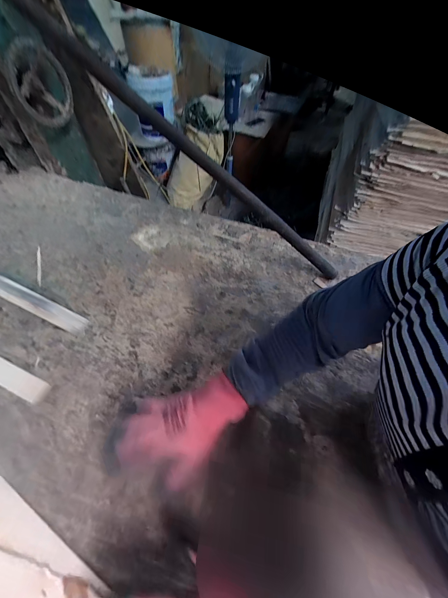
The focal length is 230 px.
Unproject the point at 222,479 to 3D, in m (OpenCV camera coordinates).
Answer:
(-0.003, 0.274, 0.351)

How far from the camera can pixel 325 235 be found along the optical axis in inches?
44.66

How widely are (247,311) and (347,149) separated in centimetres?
241.9

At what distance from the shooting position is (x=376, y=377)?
43.3 centimetres

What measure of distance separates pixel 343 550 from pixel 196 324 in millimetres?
405

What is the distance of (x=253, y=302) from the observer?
1.712 feet

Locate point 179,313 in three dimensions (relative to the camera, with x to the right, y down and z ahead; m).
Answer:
(-0.097, 0.032, 0.501)

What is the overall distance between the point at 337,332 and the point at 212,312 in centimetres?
25.7

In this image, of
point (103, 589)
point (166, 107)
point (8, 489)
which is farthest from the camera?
point (166, 107)

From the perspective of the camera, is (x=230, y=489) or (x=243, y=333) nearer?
(x=230, y=489)

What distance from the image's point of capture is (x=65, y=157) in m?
0.747

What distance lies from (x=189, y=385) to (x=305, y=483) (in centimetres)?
23.9

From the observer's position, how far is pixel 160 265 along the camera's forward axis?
56.7 centimetres

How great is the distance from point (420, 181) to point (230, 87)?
92.2cm

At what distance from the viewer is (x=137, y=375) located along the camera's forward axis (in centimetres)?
42.8

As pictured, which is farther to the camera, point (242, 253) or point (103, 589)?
point (242, 253)

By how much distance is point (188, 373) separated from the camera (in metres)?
0.432

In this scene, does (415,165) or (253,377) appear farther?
(415,165)

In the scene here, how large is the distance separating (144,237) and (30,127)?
0.471m

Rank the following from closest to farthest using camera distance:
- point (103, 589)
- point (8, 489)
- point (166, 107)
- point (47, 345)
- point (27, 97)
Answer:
point (103, 589) < point (8, 489) < point (47, 345) < point (27, 97) < point (166, 107)

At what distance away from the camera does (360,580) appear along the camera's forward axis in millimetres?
307

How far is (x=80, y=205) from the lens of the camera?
0.669 m

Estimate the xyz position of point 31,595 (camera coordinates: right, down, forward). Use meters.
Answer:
(-0.238, 0.366, 0.282)
